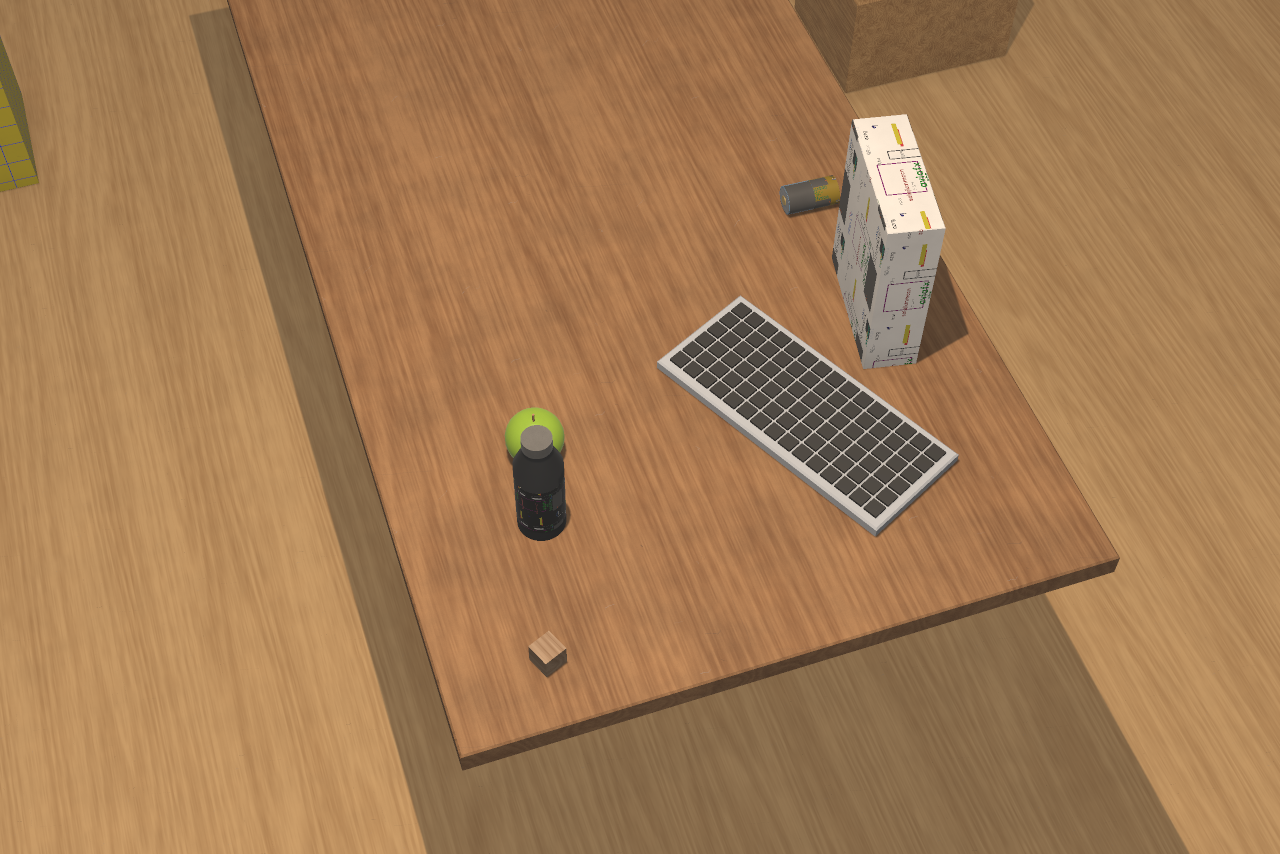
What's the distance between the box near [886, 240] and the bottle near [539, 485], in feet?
roughly 1.3 feet
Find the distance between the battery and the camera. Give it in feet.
roughly 6.4 feet
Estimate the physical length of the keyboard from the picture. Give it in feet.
roughly 1.0 feet
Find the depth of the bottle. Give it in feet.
roughly 5.4 feet
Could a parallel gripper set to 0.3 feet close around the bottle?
yep
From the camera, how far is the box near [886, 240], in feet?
roughly 5.5 feet
